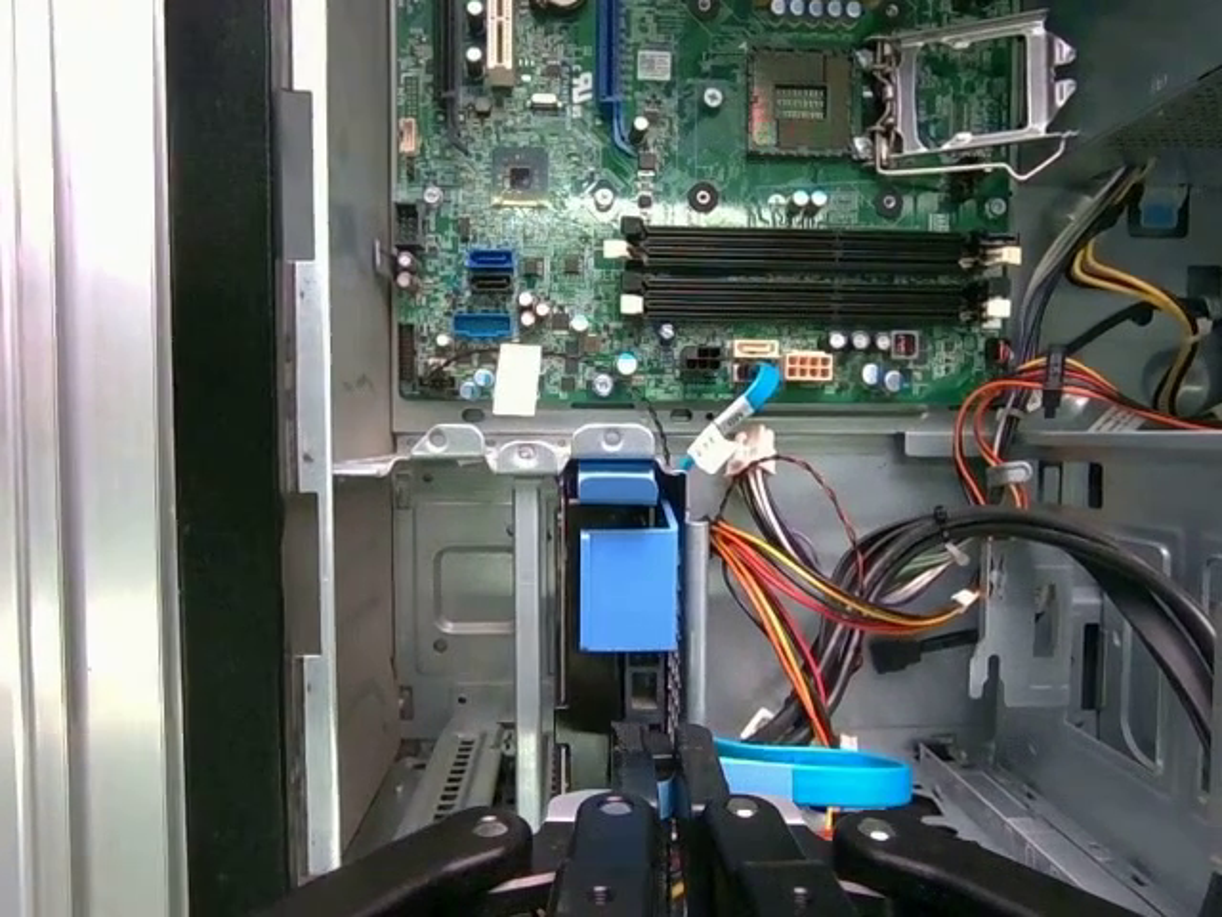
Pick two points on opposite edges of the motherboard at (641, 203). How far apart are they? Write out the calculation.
Actual span ≈ 24.4 cm
Opposite edges: (396, 203), (1009, 203)
Span in the image = 1009 - 396 = 613 px
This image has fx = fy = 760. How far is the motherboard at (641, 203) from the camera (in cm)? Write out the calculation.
Distance = focal length × actual span / span in the image = 760 × 24.4 / 613 = 30.3 cm
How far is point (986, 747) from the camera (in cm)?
32.4
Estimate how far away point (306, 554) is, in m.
0.150
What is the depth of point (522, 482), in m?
0.164
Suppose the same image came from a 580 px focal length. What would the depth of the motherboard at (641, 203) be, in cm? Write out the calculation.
Distance = focal length × actual span / span in the image = 580 × 24.4 / 613 = 23.1 cm
